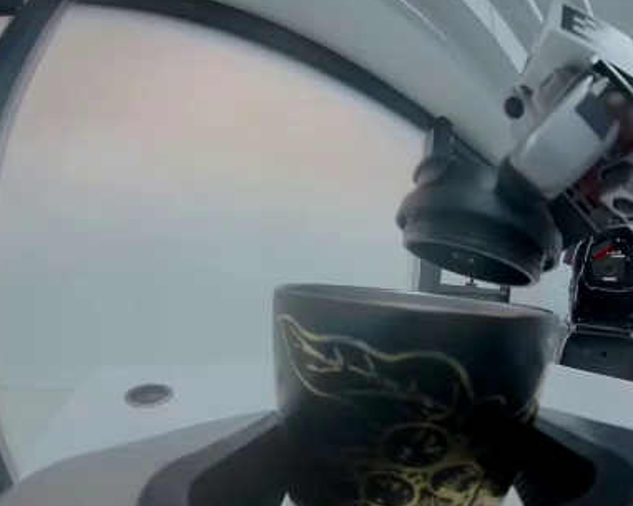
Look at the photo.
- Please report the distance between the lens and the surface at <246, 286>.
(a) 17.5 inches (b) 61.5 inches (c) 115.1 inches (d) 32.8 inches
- (d)
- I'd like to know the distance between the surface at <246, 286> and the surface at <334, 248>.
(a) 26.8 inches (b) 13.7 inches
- (b)
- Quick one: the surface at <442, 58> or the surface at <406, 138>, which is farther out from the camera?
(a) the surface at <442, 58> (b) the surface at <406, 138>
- (b)
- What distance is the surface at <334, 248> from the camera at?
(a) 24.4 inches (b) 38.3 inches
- (b)
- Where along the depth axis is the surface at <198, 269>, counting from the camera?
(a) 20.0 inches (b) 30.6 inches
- (b)
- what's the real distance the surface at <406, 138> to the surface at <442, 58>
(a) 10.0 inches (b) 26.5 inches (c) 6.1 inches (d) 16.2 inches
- (d)
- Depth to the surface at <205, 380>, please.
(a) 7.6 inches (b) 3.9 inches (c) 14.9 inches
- (c)
